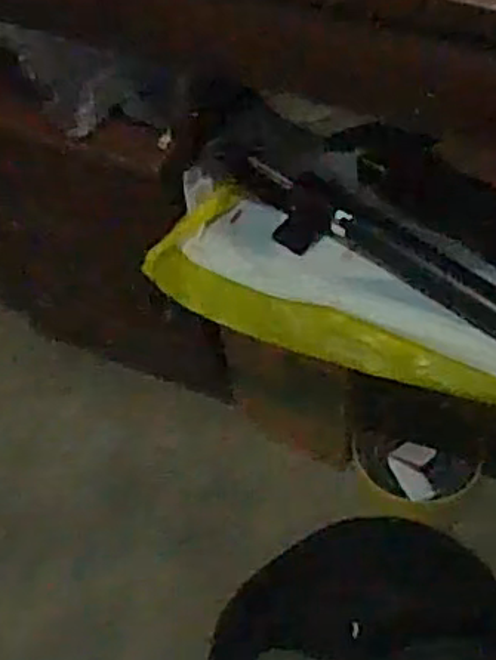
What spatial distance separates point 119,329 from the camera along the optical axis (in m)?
0.973

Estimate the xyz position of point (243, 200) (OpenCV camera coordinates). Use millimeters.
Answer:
(-3, -110, 714)

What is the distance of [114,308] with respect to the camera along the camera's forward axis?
962mm

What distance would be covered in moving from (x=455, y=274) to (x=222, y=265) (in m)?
0.192

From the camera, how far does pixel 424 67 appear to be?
0.643 metres

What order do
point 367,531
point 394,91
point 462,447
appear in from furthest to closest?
point 462,447, point 394,91, point 367,531

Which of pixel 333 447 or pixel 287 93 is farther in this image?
pixel 333 447

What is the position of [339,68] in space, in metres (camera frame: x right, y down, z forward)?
(0.073, -0.209, 0.664)

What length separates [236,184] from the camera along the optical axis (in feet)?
2.329

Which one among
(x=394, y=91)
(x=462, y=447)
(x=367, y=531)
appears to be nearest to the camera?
(x=367, y=531)

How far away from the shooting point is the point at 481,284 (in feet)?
2.180

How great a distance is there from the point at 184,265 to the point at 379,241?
0.164 m

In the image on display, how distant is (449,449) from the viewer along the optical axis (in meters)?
0.885

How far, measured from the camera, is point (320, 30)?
2.150 ft

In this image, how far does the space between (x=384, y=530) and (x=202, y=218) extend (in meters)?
0.347

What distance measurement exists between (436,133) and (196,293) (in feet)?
0.774

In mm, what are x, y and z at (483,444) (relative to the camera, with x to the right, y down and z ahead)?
(252, 123, 890)

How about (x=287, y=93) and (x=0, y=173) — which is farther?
(x=0, y=173)

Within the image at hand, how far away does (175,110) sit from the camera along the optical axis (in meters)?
0.681

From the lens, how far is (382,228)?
0.694 meters

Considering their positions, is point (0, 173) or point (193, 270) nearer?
point (193, 270)

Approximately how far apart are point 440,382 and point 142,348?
1.361 feet

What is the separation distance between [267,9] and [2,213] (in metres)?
0.415
